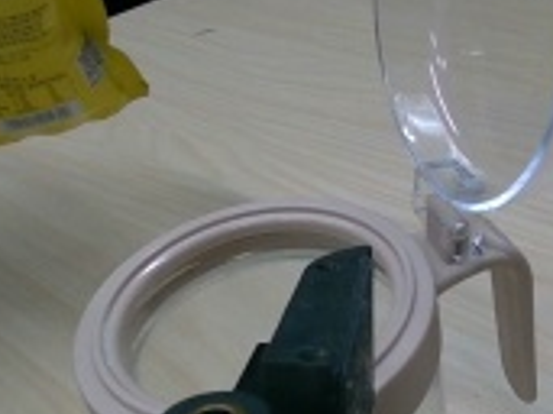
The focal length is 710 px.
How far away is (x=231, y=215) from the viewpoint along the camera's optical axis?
0.19 meters

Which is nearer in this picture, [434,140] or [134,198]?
[434,140]

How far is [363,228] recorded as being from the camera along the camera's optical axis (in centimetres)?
17.5

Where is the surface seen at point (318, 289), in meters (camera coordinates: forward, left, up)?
(0.090, -0.006, -0.011)

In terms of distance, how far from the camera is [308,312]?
0.08m

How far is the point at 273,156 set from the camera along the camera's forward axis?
407 millimetres

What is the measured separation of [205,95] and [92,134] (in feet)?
0.25

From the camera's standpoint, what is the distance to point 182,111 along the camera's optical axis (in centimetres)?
47.6

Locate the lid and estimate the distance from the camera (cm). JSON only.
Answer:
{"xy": [515, 24], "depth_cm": 15.1}

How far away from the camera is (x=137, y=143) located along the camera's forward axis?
0.45 m

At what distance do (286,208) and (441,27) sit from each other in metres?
0.06

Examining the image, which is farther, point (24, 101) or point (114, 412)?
point (24, 101)

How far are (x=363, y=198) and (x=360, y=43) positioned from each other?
0.20 meters

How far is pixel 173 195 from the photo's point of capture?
15.42 inches

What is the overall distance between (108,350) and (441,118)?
93 millimetres

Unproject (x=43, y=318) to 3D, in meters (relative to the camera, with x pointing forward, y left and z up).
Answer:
(0.327, 0.098, -0.049)

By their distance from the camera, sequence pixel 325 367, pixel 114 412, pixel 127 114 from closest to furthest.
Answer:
pixel 325 367 < pixel 114 412 < pixel 127 114

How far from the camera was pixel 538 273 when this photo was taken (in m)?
0.28
